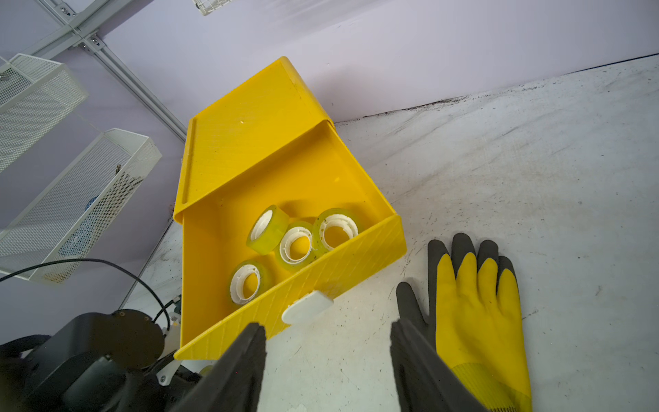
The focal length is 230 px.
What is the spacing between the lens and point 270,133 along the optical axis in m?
0.253

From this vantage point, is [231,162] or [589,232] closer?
[231,162]

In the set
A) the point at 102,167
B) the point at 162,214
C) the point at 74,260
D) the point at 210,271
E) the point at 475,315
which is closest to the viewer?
the point at 210,271

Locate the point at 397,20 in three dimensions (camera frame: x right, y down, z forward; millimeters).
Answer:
(125, -292, 400)

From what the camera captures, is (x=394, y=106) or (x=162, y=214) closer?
(x=394, y=106)

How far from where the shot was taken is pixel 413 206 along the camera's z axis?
38.9 cm

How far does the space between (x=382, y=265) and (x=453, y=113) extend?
40.2 cm

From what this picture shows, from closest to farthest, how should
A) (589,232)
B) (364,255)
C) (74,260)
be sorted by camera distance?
(364,255)
(589,232)
(74,260)

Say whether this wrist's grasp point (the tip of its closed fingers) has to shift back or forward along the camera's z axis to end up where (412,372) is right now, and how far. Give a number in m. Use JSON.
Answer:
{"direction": "back", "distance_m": 0.022}

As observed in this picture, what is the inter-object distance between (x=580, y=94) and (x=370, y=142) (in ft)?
1.148

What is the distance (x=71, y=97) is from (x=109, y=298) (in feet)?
1.460

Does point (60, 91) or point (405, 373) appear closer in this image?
point (405, 373)

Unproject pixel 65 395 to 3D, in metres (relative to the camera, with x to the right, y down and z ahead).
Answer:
(-0.193, 0.134, 0.171)

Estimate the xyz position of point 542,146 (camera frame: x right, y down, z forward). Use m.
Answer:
(0.337, -0.079, 0.357)

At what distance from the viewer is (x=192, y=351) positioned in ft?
0.538

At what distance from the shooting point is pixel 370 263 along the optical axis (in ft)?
0.608

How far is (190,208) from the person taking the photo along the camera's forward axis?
0.247 meters

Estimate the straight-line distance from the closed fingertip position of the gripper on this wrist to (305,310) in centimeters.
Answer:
8.2

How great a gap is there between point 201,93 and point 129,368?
0.624 metres

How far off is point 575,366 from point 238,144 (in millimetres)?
410

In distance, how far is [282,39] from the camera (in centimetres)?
46.8

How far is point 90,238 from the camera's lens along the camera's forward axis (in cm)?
47.0

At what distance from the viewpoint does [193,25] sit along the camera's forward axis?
1.608 feet

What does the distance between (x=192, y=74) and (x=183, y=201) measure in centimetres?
49.1

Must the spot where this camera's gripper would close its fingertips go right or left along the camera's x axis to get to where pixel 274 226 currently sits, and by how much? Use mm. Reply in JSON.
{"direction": "left", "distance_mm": 51}

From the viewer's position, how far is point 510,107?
0.417m

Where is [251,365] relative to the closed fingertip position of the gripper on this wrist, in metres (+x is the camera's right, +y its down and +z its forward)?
(-0.026, 0.003, -0.014)
